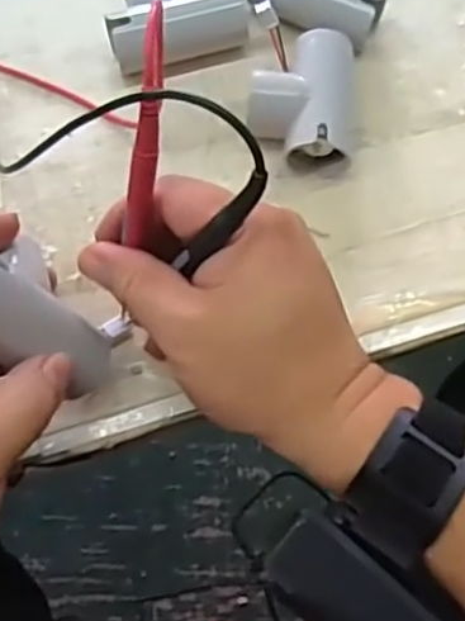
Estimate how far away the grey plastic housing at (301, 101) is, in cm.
41.1
